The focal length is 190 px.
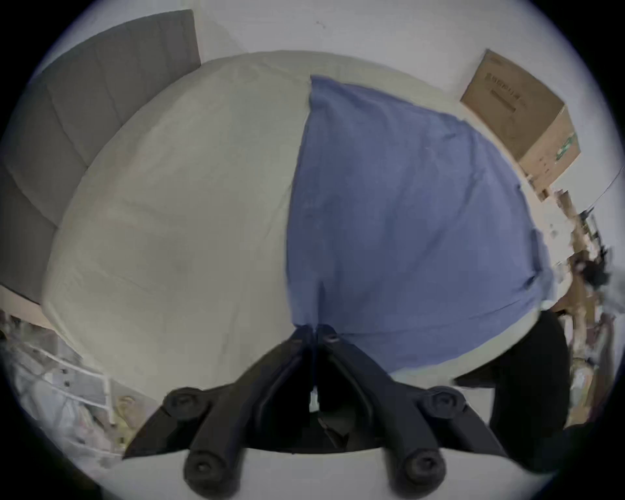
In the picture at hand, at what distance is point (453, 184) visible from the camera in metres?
0.195

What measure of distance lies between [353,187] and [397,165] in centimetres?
7.3

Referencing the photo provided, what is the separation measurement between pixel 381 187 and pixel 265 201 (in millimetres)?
121

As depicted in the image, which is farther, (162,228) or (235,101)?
(235,101)

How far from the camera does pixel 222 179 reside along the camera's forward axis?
6.39 inches

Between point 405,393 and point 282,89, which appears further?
point 282,89

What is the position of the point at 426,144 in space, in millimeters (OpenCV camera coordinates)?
(163, -154, 204)

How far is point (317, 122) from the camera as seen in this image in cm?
19.7

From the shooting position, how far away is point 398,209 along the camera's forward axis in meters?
0.178

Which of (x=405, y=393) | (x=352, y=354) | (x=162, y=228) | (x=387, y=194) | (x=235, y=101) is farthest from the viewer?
(x=235, y=101)

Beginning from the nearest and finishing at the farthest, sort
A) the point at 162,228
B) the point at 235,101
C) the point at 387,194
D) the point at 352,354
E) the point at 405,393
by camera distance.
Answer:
the point at 405,393
the point at 352,354
the point at 162,228
the point at 387,194
the point at 235,101

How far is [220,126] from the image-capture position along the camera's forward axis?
0.198 m

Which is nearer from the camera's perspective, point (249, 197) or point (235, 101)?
point (249, 197)

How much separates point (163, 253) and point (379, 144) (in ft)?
0.857

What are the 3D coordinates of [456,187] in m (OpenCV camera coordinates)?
(0.197, -0.086, 0.195)

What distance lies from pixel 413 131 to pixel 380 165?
10.5 centimetres

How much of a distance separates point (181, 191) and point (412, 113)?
33.9cm

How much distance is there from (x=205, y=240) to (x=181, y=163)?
119mm

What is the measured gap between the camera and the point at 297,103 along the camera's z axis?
0.228 m

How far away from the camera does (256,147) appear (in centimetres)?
18.1

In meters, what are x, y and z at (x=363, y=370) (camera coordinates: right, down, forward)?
(0.020, 0.047, 0.062)

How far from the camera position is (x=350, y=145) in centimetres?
18.9

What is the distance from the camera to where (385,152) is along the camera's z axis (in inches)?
7.57
